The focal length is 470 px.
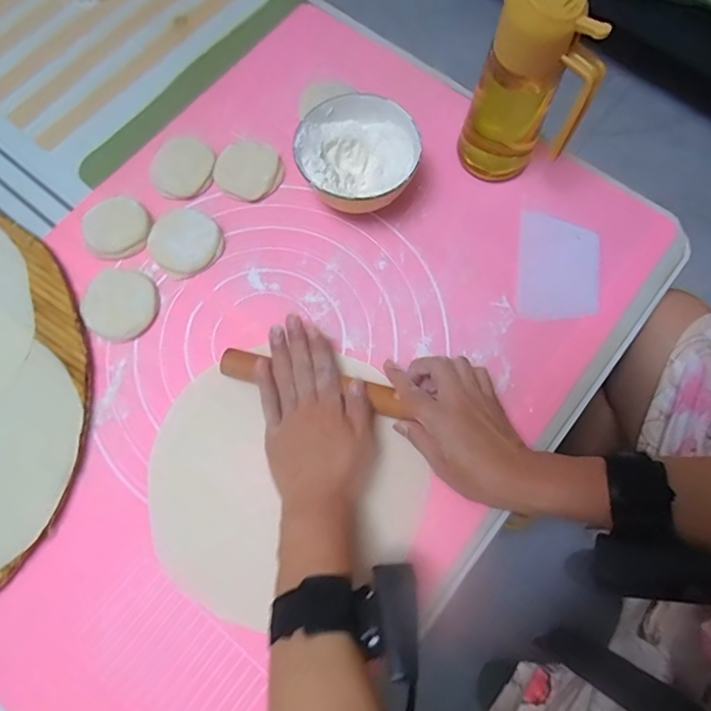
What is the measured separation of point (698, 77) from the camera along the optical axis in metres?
0.964

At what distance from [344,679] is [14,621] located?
0.969ft

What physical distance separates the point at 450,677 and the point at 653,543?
690mm

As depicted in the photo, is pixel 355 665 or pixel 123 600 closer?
pixel 355 665

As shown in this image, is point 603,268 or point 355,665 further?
point 603,268

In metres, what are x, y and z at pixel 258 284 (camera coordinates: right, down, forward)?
(-0.096, -0.070, 0.471)

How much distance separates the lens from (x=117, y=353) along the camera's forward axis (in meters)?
0.454

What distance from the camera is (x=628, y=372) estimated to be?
1.699 ft

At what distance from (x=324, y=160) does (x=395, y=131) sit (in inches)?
2.91

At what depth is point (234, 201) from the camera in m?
0.495

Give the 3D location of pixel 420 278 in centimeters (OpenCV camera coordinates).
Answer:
(6.5, -7.6, 47.3)

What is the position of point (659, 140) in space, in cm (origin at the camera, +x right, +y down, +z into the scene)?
(66.9, -47.2, 104.3)

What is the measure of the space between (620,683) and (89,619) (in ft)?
1.411

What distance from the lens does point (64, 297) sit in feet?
1.506

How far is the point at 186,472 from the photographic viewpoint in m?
0.426

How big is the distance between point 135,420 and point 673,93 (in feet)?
4.123

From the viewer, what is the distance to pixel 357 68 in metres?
0.533

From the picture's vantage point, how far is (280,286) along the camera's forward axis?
0.471 meters

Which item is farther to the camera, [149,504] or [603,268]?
[603,268]

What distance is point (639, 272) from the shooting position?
1.576 feet

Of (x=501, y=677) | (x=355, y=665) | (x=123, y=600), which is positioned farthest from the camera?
(x=501, y=677)

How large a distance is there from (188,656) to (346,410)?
23.5 centimetres

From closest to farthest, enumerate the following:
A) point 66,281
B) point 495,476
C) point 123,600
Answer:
1. point 495,476
2. point 123,600
3. point 66,281
